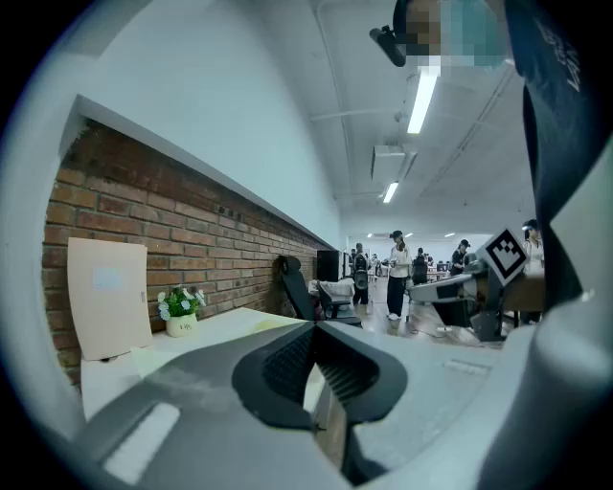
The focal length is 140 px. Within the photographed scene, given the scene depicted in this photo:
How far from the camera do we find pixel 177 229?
0.478 meters

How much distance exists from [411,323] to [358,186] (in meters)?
3.427

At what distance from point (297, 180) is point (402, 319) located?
2.948 meters

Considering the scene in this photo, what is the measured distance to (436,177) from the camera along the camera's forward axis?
9.236 ft

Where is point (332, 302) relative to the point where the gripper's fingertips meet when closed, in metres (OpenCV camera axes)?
(0.227, 0.517, 1.329)

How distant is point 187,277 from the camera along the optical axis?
51.5 centimetres

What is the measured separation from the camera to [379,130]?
1859mm

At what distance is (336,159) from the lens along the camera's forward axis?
261.4cm

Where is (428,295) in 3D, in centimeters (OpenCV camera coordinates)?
(18.0, 7.2, 17.8)

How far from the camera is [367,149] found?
7.668ft

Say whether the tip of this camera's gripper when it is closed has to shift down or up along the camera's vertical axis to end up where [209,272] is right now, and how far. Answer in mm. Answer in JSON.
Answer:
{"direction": "down", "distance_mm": 66}

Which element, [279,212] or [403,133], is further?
[403,133]

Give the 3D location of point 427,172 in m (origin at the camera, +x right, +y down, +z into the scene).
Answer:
(2.843, -1.837, 2.691)

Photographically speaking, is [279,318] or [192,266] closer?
[192,266]

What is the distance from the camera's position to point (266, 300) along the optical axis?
108.4 centimetres

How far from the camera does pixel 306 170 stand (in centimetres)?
158.3

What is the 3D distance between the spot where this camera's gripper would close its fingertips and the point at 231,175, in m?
0.721

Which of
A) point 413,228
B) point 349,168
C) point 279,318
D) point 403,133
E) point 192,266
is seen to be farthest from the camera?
point 413,228

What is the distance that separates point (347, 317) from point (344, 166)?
2.891 meters

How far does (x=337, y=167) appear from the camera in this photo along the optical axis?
113.40 inches

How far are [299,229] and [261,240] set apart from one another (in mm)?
791

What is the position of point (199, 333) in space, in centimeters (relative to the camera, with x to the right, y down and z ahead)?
(-42.9, 33.2, 43.1)

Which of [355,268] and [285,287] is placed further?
[355,268]

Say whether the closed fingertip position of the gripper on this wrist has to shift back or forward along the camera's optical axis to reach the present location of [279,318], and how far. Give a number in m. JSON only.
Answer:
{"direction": "forward", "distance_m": 0.584}

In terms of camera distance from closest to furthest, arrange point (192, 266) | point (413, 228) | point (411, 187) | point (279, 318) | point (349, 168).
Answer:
point (192, 266) < point (279, 318) < point (349, 168) < point (411, 187) < point (413, 228)

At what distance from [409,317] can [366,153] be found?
336.7 cm

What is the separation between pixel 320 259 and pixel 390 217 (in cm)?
341.1
